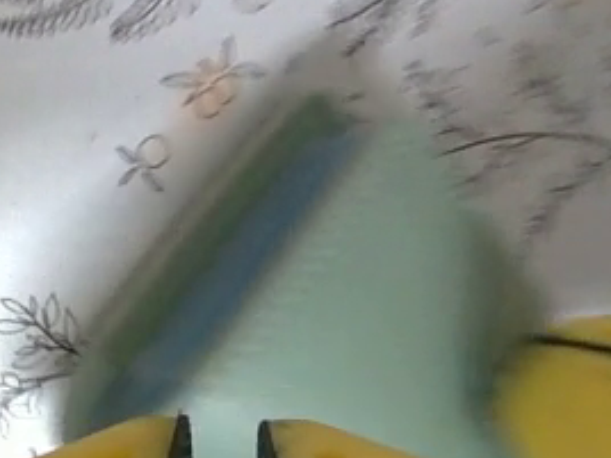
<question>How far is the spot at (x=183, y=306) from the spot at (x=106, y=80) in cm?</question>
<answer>4.2 cm</answer>
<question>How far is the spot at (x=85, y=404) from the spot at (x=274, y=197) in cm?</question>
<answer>4.8 cm</answer>
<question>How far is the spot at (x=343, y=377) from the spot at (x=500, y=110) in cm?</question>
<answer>7.6 cm</answer>
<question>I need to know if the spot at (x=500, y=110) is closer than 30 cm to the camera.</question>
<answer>Yes</answer>
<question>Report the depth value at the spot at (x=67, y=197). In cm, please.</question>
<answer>13.7 cm</answer>
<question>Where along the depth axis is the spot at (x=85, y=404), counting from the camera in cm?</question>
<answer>14.9 cm</answer>
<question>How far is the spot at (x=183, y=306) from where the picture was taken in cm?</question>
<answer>15.4 cm</answer>
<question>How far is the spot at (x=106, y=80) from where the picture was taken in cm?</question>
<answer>13.5 cm</answer>
